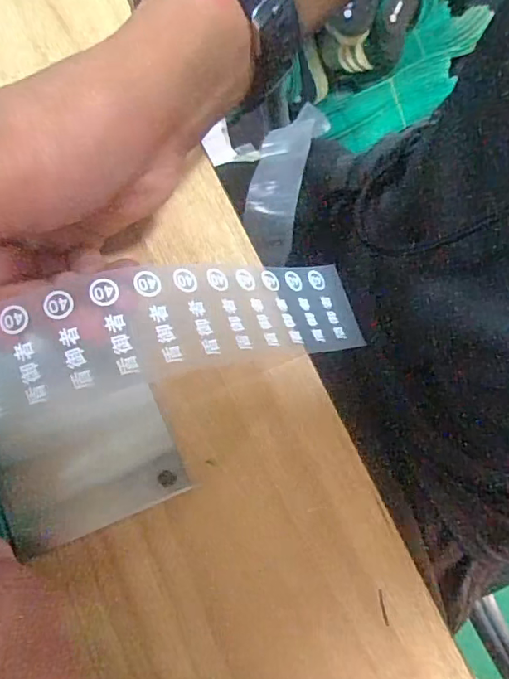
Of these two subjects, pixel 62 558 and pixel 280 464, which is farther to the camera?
pixel 280 464

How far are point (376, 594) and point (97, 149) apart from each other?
19.2 cm

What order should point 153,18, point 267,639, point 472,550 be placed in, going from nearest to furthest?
point 153,18 → point 267,639 → point 472,550

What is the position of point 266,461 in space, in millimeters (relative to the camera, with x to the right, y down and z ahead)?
(5, 51, 224)

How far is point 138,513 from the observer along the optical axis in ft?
0.686

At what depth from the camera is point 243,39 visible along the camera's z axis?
20.4 cm

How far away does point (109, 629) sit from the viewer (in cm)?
19.5

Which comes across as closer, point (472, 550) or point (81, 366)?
point (81, 366)

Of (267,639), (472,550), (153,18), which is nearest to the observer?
(153,18)

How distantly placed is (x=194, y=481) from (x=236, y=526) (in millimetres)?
25

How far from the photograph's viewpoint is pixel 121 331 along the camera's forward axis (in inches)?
7.37

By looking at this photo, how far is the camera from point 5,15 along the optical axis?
27.2 cm

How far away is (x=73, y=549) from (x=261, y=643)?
0.082 meters

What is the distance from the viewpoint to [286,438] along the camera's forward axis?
227mm

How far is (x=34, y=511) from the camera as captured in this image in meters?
0.195

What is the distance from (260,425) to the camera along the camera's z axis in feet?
0.745

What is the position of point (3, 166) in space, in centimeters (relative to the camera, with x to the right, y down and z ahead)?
(-7.1, -4.9, 15.1)

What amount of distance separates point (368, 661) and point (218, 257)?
0.577 feet

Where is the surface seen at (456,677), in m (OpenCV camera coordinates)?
(0.076, 0.129, 0.204)

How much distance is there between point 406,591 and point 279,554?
0.051 metres

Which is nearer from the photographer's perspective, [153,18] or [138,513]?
[153,18]

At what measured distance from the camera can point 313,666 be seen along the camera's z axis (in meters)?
0.204

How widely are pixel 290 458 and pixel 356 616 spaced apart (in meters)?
0.066
